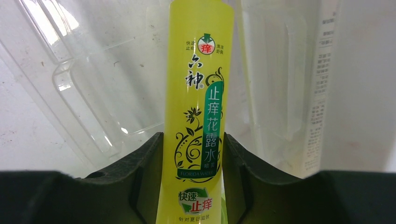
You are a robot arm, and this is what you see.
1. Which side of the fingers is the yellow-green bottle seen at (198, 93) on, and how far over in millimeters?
right: 4 millimetres
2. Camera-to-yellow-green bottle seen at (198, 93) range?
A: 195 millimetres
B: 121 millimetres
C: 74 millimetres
B
